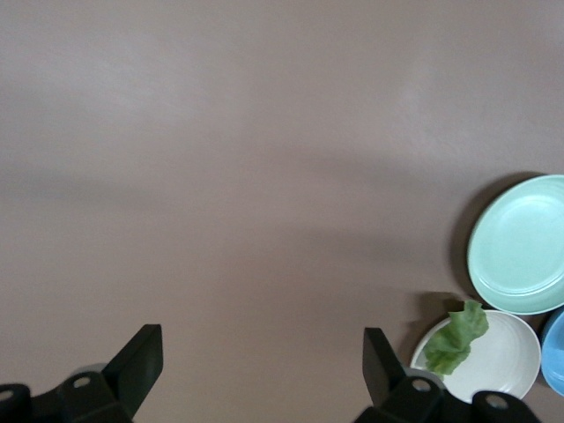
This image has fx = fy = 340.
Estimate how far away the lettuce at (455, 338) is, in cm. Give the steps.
Physical span ≈ 4.4 cm
Opposite edges: (442, 328), (470, 349)
Span in the image = sqrt((470 - 442)^2 + (349 - 328)^2) = 35 px
Distance from the camera = focal length * physical span / span in the image = 340 * 4.4 / 35 = 42.7 cm
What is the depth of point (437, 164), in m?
0.436
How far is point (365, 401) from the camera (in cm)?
52.4
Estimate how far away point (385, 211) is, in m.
0.447
